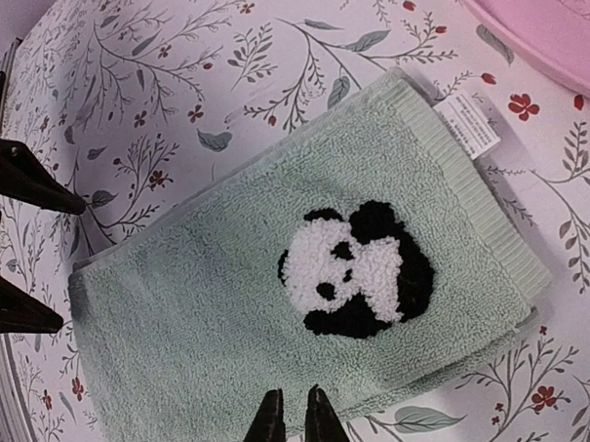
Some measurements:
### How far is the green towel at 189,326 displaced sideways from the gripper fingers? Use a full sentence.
The side offset from the fingertips to the green towel at 189,326 works out to 5 centimetres to the left.

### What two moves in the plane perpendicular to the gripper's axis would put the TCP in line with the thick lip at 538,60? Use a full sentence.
The gripper should go 11 centimetres to the right and 11 centimetres up.

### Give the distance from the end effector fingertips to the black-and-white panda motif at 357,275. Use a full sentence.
The black-and-white panda motif at 357,275 is located 6 centimetres from the end effector's fingertips.

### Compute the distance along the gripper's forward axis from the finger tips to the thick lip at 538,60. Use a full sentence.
The forward offset of the thick lip at 538,60 from the gripper's fingertips along the gripper's pointing direction is 7 centimetres.

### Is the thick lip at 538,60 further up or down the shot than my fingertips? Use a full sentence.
In the shot, the thick lip at 538,60 appears further up.

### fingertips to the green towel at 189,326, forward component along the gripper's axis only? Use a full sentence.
The forward distance from the fingertips along the approach axis to the green towel at 189,326 is 6 centimetres.

